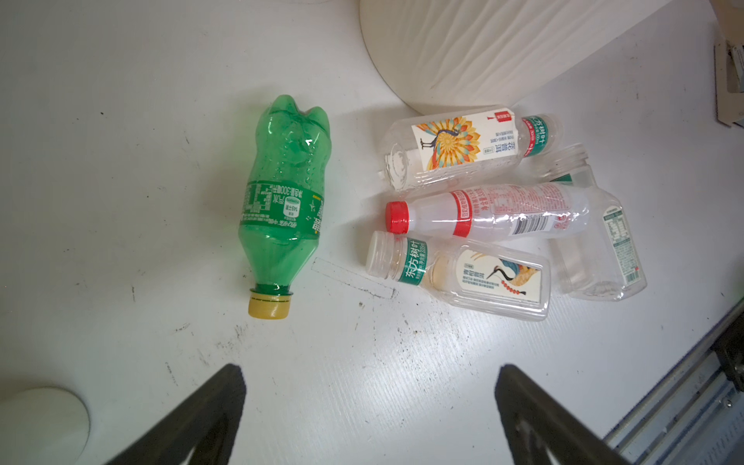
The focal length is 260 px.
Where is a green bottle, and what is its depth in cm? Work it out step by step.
Position in the image: (283, 204)
Endpoints: (264, 318), (299, 111)
Size in pixels = sqrt((299 - 264)^2 + (318 - 111)^2) = 210 px
True size: about 15.0 cm
Distance from the camera = focal length * true size / size in pixels = 260 * 15.0 / 210 = 18.6 cm
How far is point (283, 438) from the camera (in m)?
0.223
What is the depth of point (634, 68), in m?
0.396
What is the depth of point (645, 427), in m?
0.323
